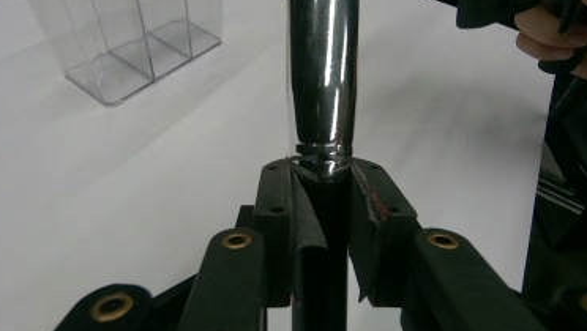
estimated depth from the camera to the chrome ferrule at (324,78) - 3.2 in
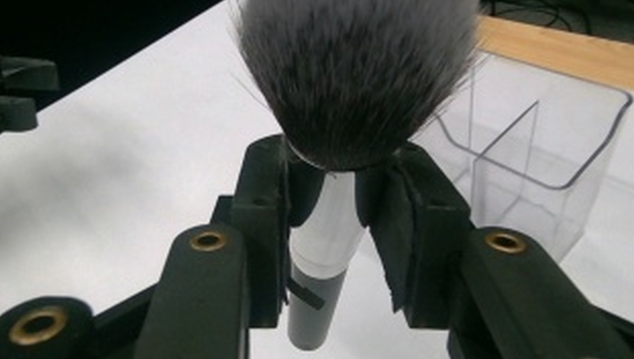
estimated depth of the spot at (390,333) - 10.2 in
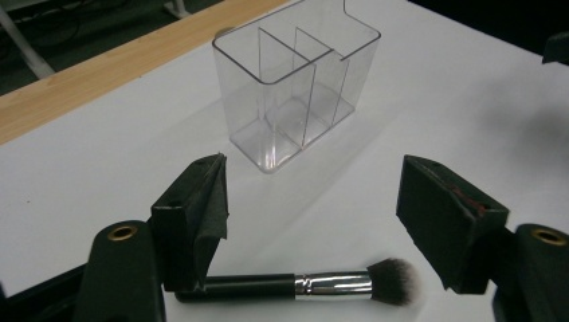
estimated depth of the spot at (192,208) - 2.8 in
